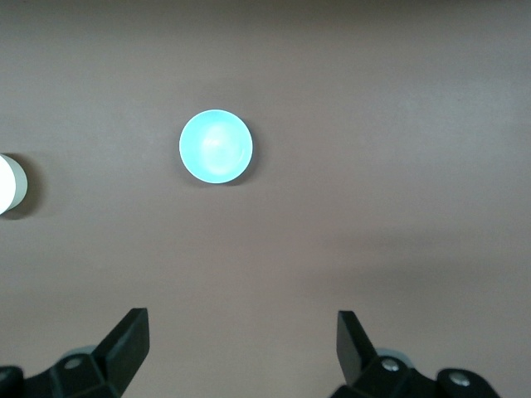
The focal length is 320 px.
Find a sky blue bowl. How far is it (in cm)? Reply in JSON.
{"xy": [216, 141], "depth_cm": 56.4}
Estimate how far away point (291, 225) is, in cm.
58.0
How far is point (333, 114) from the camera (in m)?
0.567
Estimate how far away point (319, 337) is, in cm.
59.5
